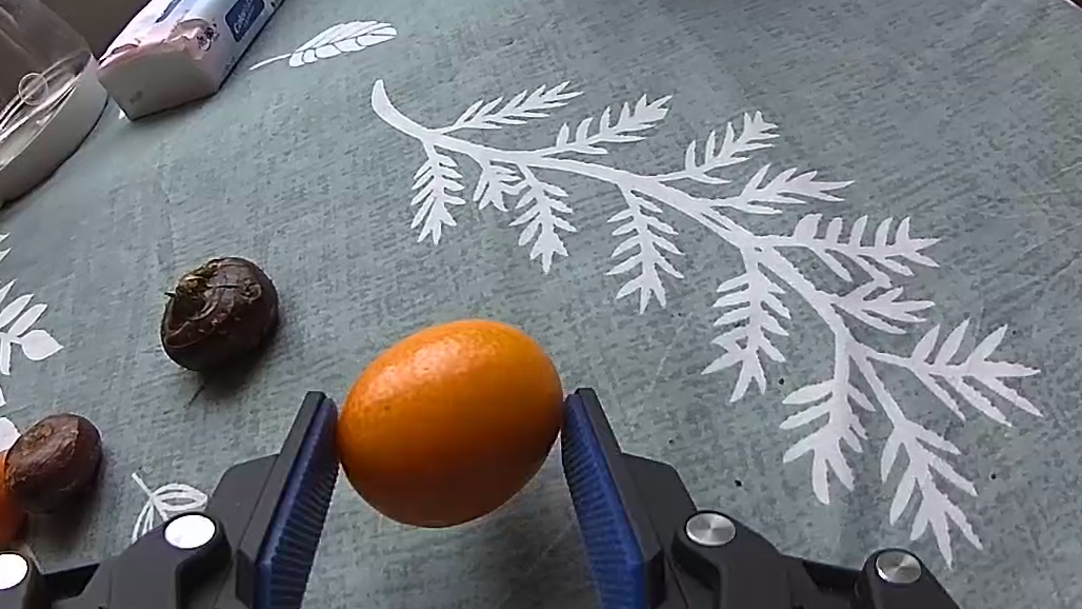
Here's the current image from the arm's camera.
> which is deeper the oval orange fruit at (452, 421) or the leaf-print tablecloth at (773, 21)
The leaf-print tablecloth, it's more distant.
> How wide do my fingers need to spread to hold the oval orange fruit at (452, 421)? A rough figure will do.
Close to 4 cm.
